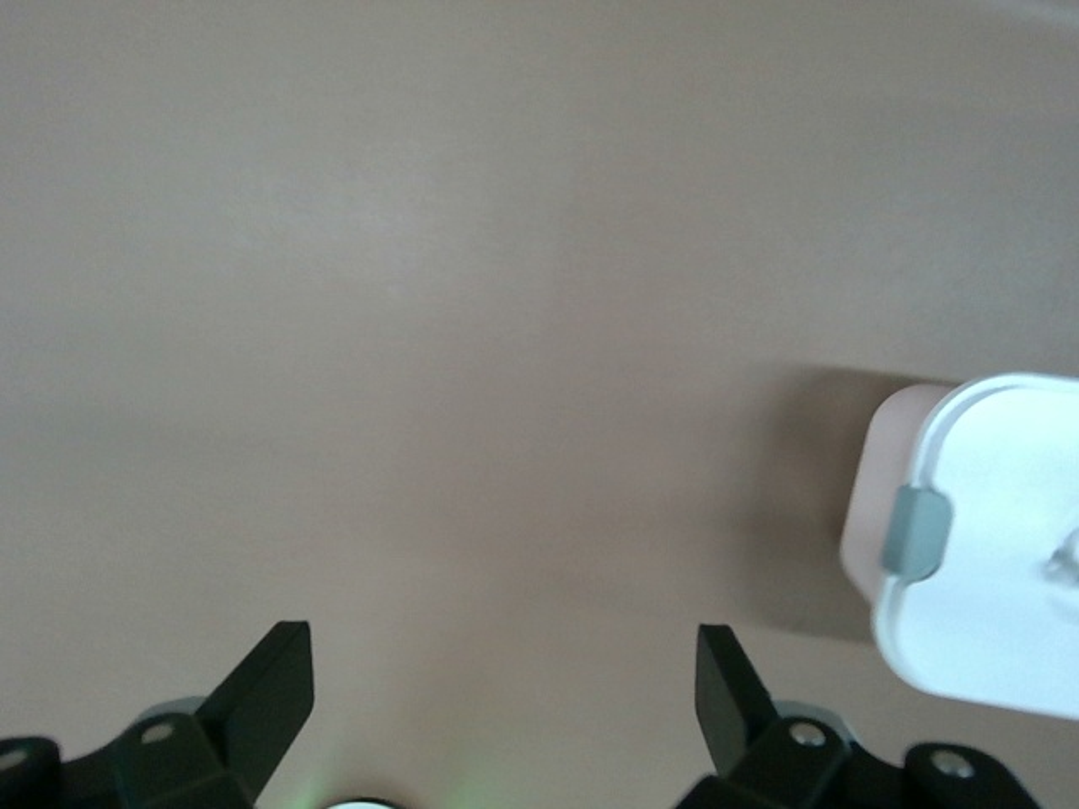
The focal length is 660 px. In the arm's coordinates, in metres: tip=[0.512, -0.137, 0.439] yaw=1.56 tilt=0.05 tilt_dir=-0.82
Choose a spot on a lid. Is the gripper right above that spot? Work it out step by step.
Lid: pixel (975, 616)
Going straight down, the gripper lands at: (553, 418)
Offset right in the image ~ 0.302 m
Offset up in the image ~ -0.125 m
Image right, in the arm's axes = (cos(yaw), sin(yaw)) = (cos(1.56), sin(1.56)) = (0.011, 1.000)
Image up, in the arm's axes = (-sin(yaw), cos(yaw)) = (-1.000, 0.011)
Move = offset right * image right + offset up * image up = 0.302 * (0.011, 1.000) + (-0.125) * (-1.000, 0.011) = (0.128, 0.301) m
New position = tip + move = (0.512, -0.137) + (0.128, 0.301) = (0.640, 0.164) m
Distance to move = sqrt(0.128**2 + 0.301**2) = 0.327 m
Lined up (within 0.02 m)? 0.327 >= 0.02, so no
